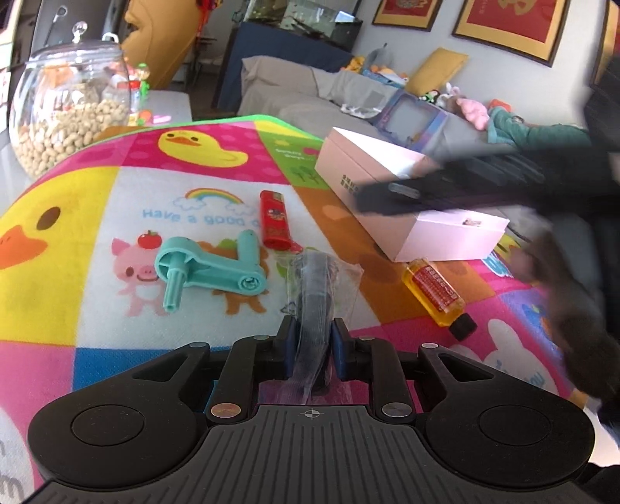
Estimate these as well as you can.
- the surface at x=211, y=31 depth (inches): 120.9
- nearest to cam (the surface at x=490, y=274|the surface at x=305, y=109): surface at x=490, y=274
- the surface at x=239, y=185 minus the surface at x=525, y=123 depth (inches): -23.9
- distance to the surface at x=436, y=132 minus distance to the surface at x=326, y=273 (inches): 40.9
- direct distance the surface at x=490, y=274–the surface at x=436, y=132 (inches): 43.1
